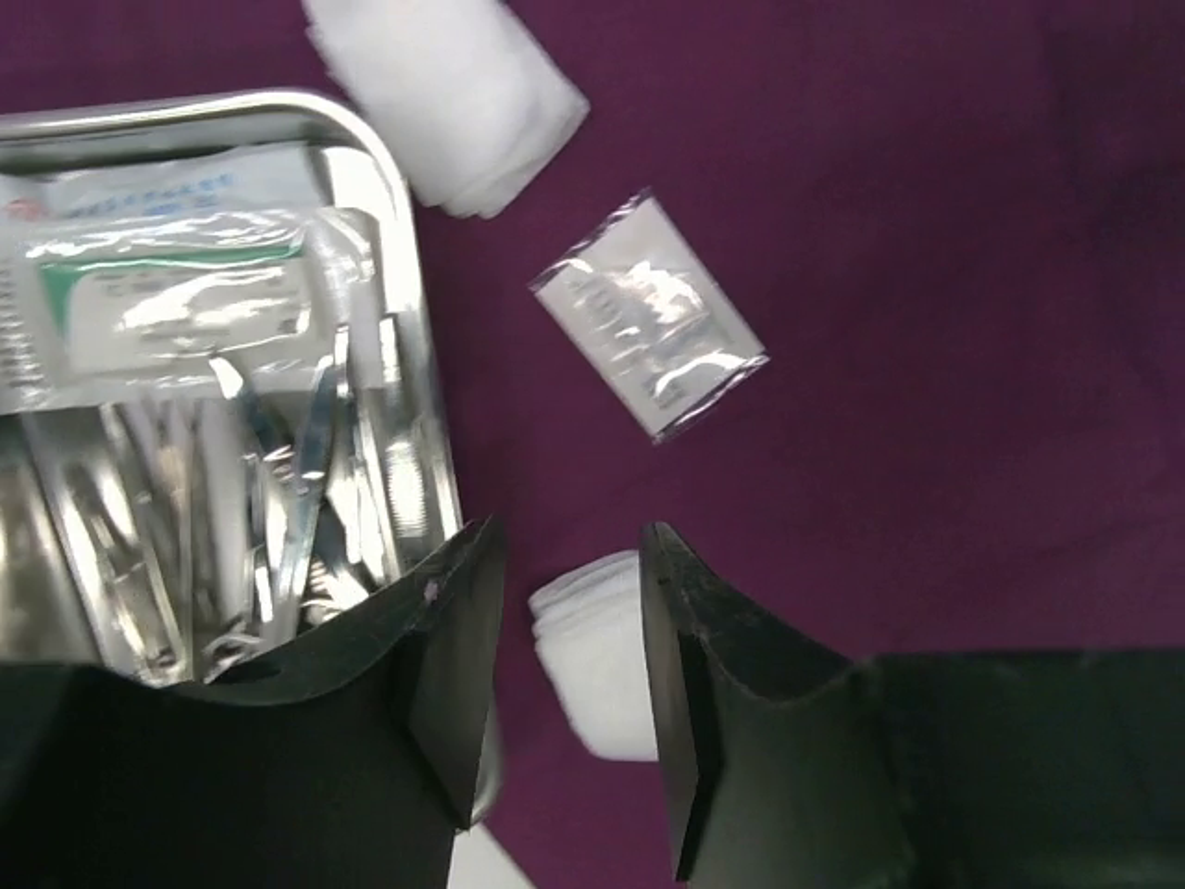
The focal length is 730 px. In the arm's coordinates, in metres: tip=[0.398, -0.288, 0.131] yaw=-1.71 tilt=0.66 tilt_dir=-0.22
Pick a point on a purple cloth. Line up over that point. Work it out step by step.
Purple cloth: pixel (928, 189)
Where the gripper would land: (562, 428)
Gap right in the image ≈ 0.123 m
Gap up in the image ≈ 0.080 m
Image right, in the arm's axes = (cos(yaw), sin(yaw)) = (cos(-1.71), sin(-1.71)) = (-0.139, -0.990)
Image up, in the arm's axes = (-sin(yaw), cos(yaw)) = (0.990, -0.139)
Move = gap right * image right + gap up * image up = 0.123 * (-0.139, -0.990) + 0.080 * (0.990, -0.139) = (0.062, -0.133) m
Goal = tip + move = (0.398, -0.288) + (0.062, -0.133) = (0.460, -0.421) m
Distance to move = sqrt(0.062^2 + (-0.133)^2) = 0.147 m
Lined up to begin with (within 0.02 m)? 0.147 >= 0.02, so no
